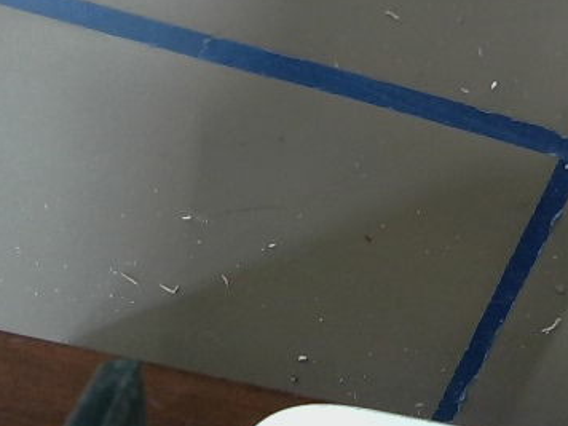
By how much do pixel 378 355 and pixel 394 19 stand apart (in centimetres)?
15.0

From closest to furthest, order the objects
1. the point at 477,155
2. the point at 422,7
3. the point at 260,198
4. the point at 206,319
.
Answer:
the point at 422,7
the point at 477,155
the point at 260,198
the point at 206,319

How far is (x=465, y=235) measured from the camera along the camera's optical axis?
0.963 feet

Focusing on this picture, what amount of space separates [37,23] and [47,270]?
0.363 feet

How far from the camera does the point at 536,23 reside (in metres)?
0.248

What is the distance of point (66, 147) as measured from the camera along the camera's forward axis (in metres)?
0.295

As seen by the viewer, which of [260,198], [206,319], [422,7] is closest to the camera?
[422,7]

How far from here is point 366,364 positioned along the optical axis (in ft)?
1.096

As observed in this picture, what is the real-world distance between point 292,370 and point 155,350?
0.063 metres

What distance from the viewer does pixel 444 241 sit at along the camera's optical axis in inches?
11.65

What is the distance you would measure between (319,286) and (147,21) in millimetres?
128

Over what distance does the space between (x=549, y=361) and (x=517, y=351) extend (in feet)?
0.048

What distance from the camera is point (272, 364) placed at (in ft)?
1.117

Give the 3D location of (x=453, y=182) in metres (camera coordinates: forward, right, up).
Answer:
(0.282, 0.065, 0.012)

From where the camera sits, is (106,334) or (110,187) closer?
(110,187)

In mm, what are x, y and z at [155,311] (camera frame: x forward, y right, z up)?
(333, -56, -43)

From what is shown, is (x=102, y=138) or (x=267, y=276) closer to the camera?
(x=102, y=138)

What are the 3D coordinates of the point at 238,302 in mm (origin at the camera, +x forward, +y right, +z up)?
(325, -19, -38)

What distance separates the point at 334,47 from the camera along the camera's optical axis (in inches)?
10.25

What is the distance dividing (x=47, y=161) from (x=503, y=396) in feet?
0.724

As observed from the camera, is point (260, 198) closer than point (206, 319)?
Yes

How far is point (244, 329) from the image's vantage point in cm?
33.2

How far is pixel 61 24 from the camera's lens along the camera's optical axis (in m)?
0.269
